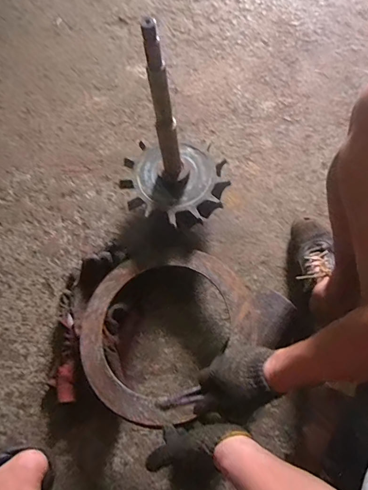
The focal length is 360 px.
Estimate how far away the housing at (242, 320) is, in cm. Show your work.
Edge pixels: (94, 393), (233, 271)
Real size ~ 37.7 cm
Size in pixels = sqrt((233 - 94)**2 + (393 - 271)**2) = 185 px
Distance from the camera = focal length * real size / size in pixels = 360 * 37.7 / 185 = 73.4 cm
